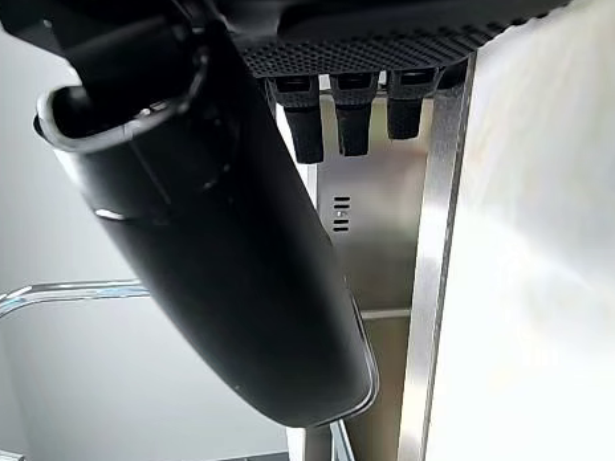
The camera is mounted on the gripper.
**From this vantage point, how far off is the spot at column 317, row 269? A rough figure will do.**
The distance from the camera to the spot at column 317, row 269 is 66 mm.

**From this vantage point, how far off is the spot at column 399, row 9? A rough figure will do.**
The distance from the camera to the spot at column 399, row 9 is 51 mm.

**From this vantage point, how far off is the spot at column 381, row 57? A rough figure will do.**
The distance from the camera to the spot at column 381, row 57 is 71 mm.

